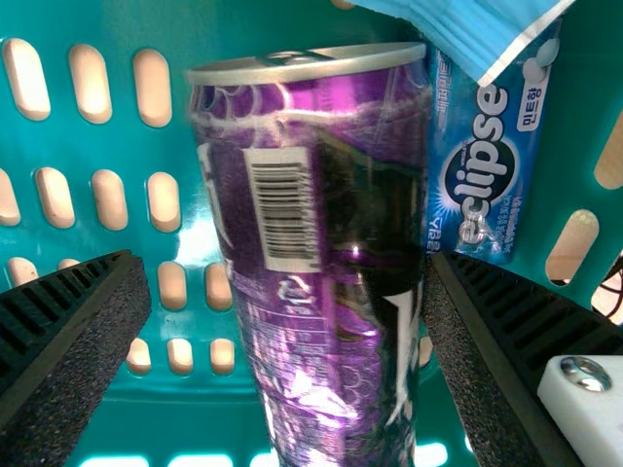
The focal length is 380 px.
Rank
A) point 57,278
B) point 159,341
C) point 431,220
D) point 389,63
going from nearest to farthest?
point 389,63, point 57,278, point 431,220, point 159,341

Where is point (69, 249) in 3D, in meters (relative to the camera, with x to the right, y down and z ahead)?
(-0.086, 0.008, 0.135)

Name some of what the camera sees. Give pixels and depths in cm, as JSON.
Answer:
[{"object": "blue packet", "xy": [488, 164], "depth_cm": 10.9}, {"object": "purple can", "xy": [311, 254], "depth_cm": 8.2}, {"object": "light blue mask", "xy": [467, 28], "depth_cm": 8.4}]

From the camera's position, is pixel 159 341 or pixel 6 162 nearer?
pixel 6 162

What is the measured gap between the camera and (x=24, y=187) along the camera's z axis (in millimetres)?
123

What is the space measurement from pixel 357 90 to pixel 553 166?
0.244 ft

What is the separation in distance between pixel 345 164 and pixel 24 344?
0.243ft

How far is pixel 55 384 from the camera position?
0.239ft

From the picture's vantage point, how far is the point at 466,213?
0.382 feet

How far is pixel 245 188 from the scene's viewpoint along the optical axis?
7.9cm

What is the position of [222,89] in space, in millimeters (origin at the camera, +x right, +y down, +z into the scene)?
(-17, -27, 74)

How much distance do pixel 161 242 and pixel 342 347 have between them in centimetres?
7.9

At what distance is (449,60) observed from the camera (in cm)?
9.6

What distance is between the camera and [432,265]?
0.358 ft

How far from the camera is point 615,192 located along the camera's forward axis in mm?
98

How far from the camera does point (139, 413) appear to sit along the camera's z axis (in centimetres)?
16.4

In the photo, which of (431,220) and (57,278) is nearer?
(57,278)

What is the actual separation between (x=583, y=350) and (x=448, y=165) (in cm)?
5.7
